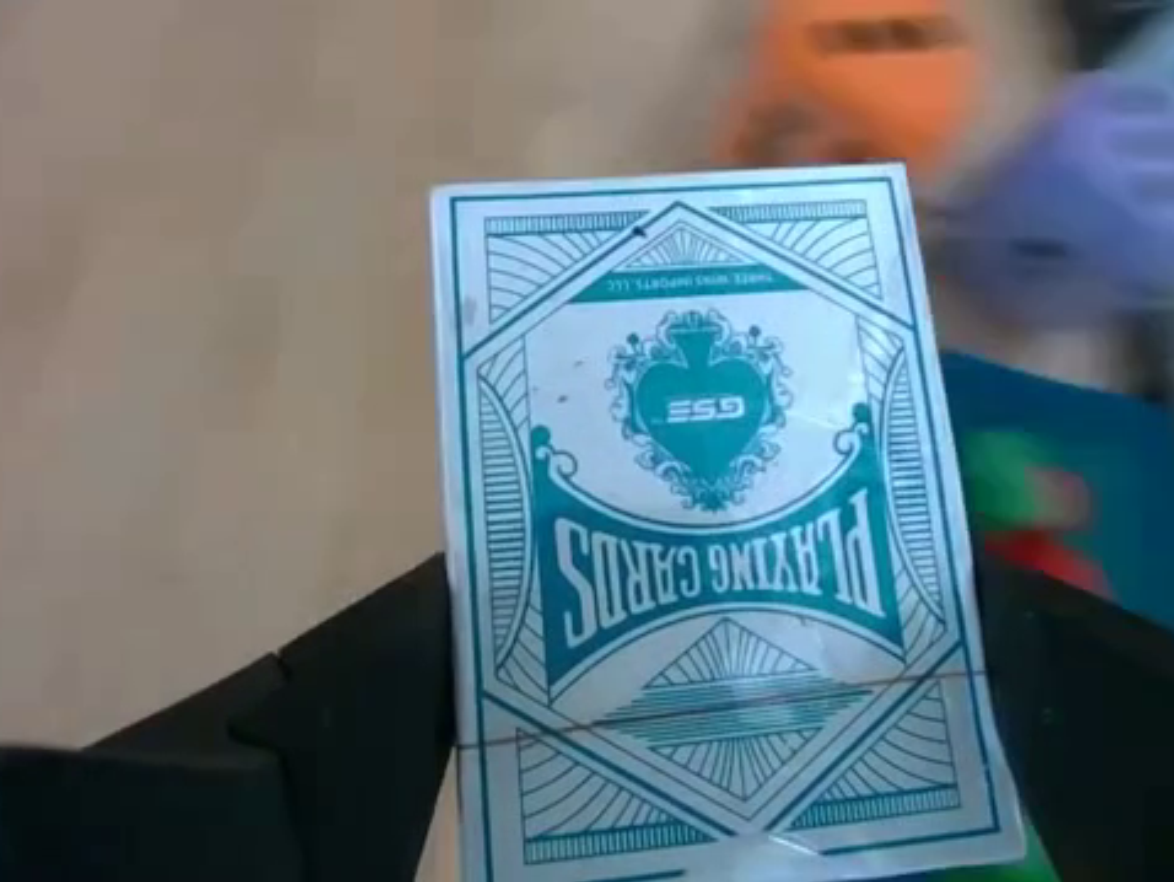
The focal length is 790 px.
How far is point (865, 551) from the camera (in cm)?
9.6
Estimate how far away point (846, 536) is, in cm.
9.7
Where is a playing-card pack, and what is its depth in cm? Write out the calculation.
Position in the image: (711, 531)
Endpoints: (447, 544), (962, 517)
Apparent size = sqrt((962 - 447)^2 + (544 - 517)^2) = 516 px
Real size: about 6.3 cm
Depth = focal length * real size / apparent size = 790 * 6.3 / 516 = 9.6 cm
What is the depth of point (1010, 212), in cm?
33.1
